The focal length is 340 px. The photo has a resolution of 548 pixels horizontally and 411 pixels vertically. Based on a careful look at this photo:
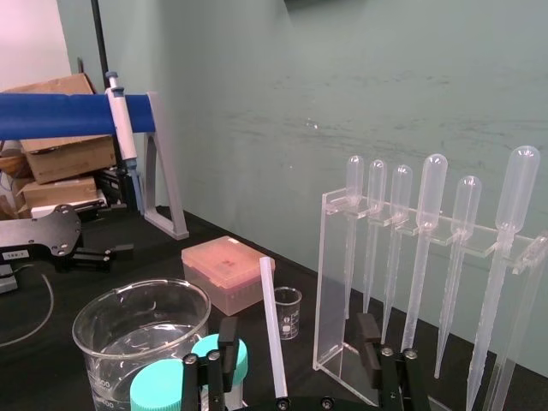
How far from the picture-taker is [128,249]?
36.5 cm

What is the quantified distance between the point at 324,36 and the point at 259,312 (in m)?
0.605

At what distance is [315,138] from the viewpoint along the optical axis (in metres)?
0.817

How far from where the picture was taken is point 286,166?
2.995ft

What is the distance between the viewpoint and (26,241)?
0.339 m

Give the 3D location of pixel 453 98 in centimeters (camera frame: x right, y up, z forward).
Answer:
(30.3, 19.3, 57.6)

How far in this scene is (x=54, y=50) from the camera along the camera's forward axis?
208.5cm

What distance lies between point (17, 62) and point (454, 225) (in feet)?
8.489

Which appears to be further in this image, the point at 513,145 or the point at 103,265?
the point at 513,145

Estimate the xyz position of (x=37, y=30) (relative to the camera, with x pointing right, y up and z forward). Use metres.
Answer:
(-1.442, 1.086, 2.009)

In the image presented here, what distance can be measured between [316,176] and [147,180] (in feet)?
1.295

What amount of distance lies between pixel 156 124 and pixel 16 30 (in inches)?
81.23

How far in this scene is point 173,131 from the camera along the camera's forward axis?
133.7cm

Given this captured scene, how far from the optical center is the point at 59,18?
2.062 m

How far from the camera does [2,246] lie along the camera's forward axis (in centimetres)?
32.9

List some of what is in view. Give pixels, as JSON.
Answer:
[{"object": "stirring rod", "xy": [271, 325]}]

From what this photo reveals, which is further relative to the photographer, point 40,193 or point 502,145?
point 40,193

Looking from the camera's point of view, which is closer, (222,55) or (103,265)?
(103,265)
